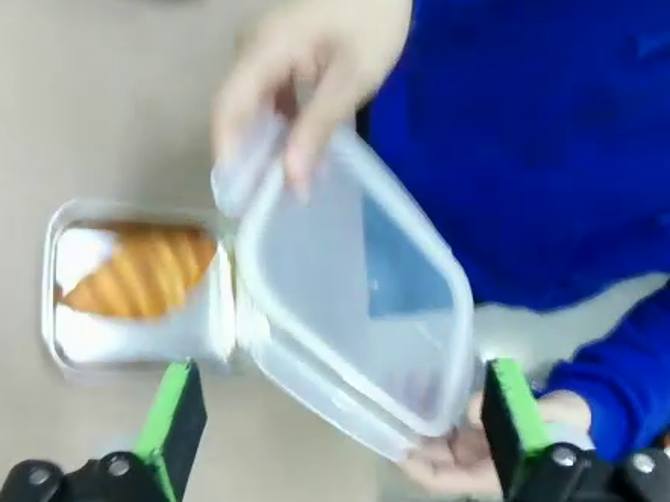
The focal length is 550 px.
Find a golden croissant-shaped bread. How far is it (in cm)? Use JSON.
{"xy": [156, 264], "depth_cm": 43.6}
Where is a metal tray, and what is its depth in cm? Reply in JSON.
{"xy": [85, 343], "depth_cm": 42.7}
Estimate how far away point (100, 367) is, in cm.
42.9
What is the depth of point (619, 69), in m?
0.371
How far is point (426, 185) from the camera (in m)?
0.563
